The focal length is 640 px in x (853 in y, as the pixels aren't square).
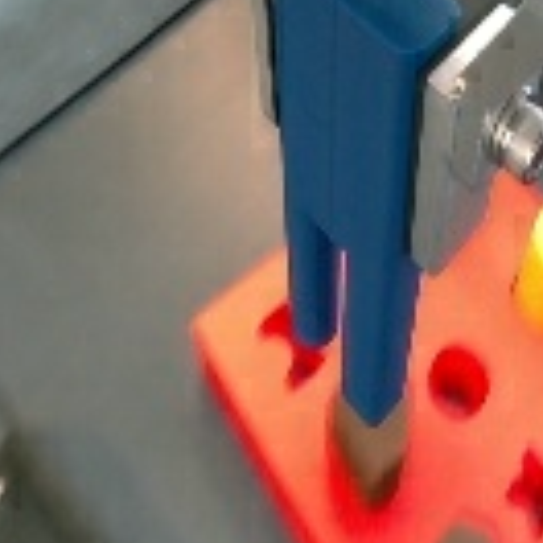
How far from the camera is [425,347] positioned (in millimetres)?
382

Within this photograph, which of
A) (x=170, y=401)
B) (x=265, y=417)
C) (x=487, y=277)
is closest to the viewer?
(x=265, y=417)

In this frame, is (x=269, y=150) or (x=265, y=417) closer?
(x=265, y=417)

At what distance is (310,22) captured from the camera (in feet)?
0.390

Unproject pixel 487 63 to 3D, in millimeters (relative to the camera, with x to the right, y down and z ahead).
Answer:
(35, -25, 100)

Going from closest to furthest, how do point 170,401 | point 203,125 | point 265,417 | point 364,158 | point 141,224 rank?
point 364,158 < point 265,417 < point 170,401 < point 141,224 < point 203,125

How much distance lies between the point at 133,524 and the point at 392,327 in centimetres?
29.6

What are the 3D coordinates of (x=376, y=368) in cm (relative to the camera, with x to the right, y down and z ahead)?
(2.7, 1.8, 16.2)

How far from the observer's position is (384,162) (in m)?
0.118

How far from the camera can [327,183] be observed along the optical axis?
0.451ft

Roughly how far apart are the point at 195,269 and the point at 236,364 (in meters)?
0.108

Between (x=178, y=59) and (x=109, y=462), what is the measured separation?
28.1cm

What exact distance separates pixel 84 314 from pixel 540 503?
1.047 feet

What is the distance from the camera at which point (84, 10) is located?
563 millimetres

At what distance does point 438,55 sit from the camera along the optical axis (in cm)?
10.6

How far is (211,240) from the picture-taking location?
1.612ft

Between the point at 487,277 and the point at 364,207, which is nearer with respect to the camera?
the point at 364,207

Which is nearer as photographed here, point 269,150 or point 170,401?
point 170,401

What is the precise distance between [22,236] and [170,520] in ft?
0.691

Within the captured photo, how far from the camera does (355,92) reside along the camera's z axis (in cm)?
11.6

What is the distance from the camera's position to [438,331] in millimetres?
387

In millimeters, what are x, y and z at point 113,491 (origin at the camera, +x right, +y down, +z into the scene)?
(-98, 104, 413)

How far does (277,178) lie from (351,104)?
0.396 m
